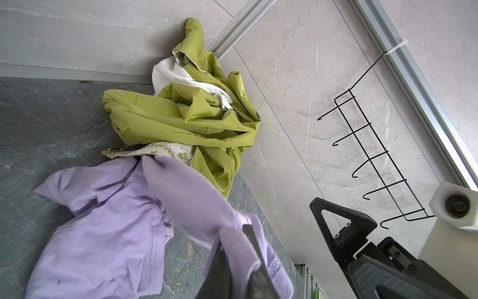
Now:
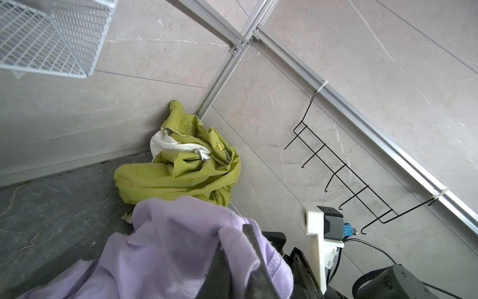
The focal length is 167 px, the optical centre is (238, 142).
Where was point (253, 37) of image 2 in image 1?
out of view
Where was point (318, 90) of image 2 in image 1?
[389, 51]
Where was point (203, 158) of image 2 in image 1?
[224, 106]
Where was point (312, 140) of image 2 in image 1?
[353, 115]
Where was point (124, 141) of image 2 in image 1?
[116, 60]
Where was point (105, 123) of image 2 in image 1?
[91, 16]
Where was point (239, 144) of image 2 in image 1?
[260, 103]
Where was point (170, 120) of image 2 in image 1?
[188, 43]
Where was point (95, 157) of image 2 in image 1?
[71, 71]
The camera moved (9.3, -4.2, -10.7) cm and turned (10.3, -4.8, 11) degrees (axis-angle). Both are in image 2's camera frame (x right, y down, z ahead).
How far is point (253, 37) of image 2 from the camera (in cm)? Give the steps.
In image 1: out of view, so can't triangulate
Estimated depth ≈ 54.0 cm
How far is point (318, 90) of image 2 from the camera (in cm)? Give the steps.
In image 1: (389, 51)
Lens distortion: small, but non-square pixels can throw off triangulation
Estimated depth ≈ 46.8 cm
